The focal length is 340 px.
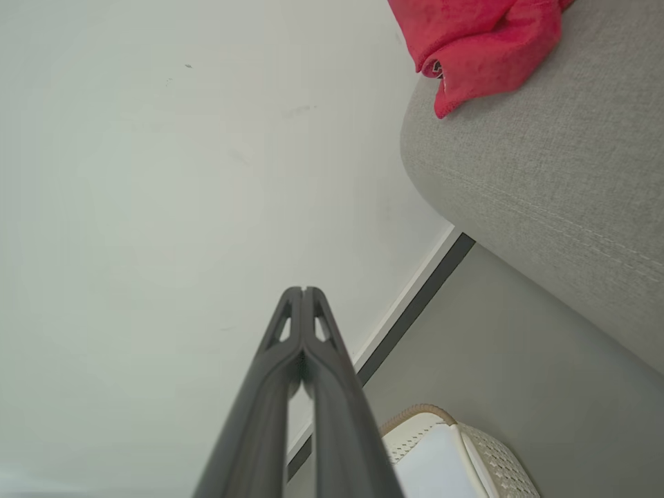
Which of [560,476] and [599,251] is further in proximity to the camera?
[560,476]

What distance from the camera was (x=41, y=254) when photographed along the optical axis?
52.3 cm

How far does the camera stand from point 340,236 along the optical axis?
2.088 feet

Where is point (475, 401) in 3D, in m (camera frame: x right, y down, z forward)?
(0.244, 0.260, 0.566)

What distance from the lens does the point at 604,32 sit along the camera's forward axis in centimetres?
19.8

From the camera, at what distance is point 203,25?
462 mm

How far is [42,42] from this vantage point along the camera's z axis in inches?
16.53

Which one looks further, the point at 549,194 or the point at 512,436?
the point at 512,436

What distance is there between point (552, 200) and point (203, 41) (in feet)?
1.572

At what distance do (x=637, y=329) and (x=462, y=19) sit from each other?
8.74 inches

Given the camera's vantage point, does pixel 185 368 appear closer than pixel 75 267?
No

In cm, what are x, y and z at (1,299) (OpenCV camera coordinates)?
(-59.1, 8.8, 53.4)

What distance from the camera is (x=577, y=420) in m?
0.434

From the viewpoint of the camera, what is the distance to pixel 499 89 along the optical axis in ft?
0.829

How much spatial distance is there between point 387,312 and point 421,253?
149 mm

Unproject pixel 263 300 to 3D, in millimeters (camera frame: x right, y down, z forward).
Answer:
(-139, 102, 653)

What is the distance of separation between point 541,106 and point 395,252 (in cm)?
46.1

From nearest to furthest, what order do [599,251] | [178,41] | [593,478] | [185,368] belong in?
[599,251]
[593,478]
[178,41]
[185,368]

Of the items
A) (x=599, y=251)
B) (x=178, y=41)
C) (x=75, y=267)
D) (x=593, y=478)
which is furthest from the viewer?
(x=75, y=267)

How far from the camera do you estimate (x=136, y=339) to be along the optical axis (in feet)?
2.051

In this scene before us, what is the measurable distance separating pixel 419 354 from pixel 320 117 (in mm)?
508

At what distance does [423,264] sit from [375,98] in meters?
0.330

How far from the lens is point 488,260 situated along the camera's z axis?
663 mm
